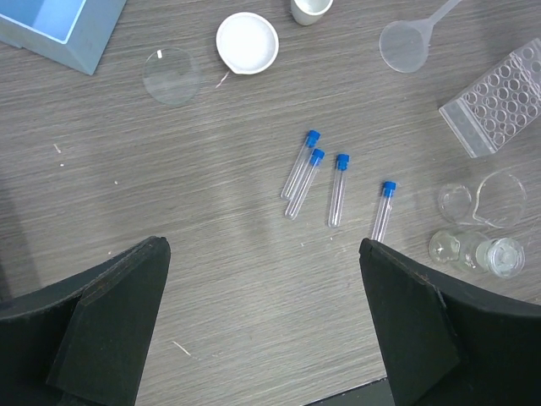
Input: Tell me the distance from the viewpoint to the blue divided bin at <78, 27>.
Output: 28.4 cm
Input: Lateral offset, tool tip to the blue divided bin?
Output: left 16.2 cm
Input: distance left right from fingers to the shallow white dish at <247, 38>?
Output: left 2.0 cm
Input: Project the fingertip-to-shallow white dish vector onto the approach axis: how long is it?
Output: 28.3 cm
Input: Would a 30 cm advance of the TCP along its approach vector fall short of the blue-capped test tube at <292, 183>? Write 1 for yes and 0 for no.
Output: 0
Input: Tell me whether the blue-capped test tube at <292, 183> is left or right of the end effector.
Output: right
